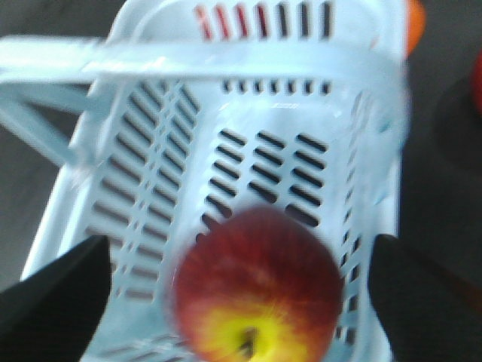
Operator: Hey, can you tell whether the gripper is left or right of the basket near 220,108 in this picture?
Robot: right
Operator: How should the basket near 220,108 be displaced, using the camera's left/right, up/down and forward/back directions, so that it sits where the apple near 258,286 is? (in inches) A rough figure will do.
Robot: 1 inch to the right, 4 inches down and 10 inches back
